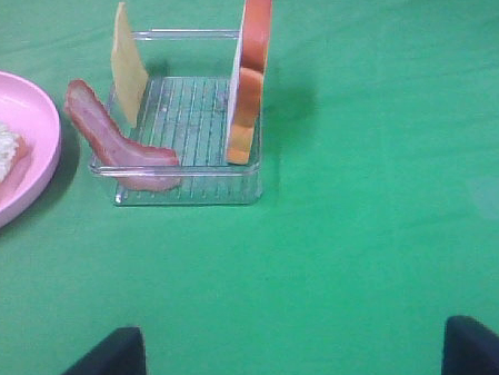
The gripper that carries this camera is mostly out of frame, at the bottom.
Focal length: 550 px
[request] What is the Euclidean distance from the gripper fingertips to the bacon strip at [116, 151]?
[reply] 364 millimeters
